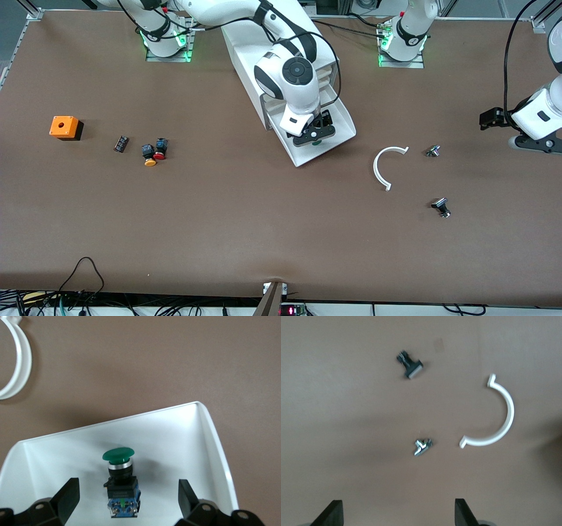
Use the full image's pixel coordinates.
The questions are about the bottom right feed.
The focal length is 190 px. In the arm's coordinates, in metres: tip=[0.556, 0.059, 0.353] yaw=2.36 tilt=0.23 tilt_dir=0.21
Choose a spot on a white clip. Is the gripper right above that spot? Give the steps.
White clip: pixel (510, 412)
Where the gripper would land: (424, 418)
Offset right in the picture ~ 0.213 m
Offset up in the picture ~ 0.018 m
Picture right, in the arm's axes = (cos(yaw), sin(yaw)) = (cos(2.36), sin(2.36)) = (-0.710, 0.704)
Picture up, in the arm's axes = (-sin(yaw), cos(yaw)) = (-0.704, -0.710)
Move = offset right * picture right + offset up * picture up = 0.213 * (-0.710, 0.704) + 0.018 * (-0.704, -0.710) = (-0.164, 0.137) m
New position = tip + move = (0.556, 0.059) + (-0.164, 0.137) = (0.392, 0.196) m
Length of the move = sqrt((-0.164)**2 + 0.137**2) = 0.214 m
Lined up (within 0.02 m)? 0.214 >= 0.02, so no
